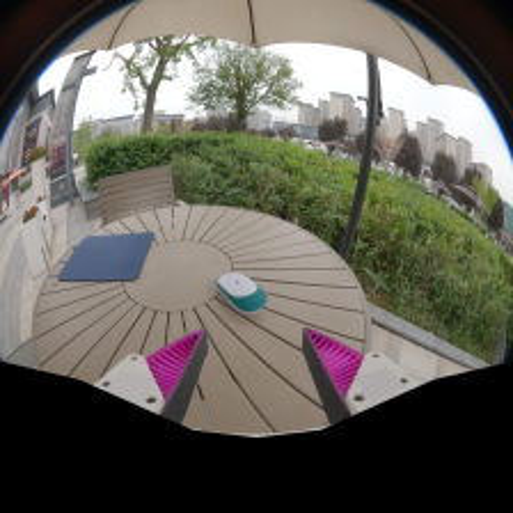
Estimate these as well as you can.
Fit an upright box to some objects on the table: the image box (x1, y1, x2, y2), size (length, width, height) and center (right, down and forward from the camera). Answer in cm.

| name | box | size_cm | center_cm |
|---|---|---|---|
| white and teal computer mouse | [218, 273, 268, 314] | [9.0, 5.1, 2.8] | [-2.8, 6.4, 33.3] |

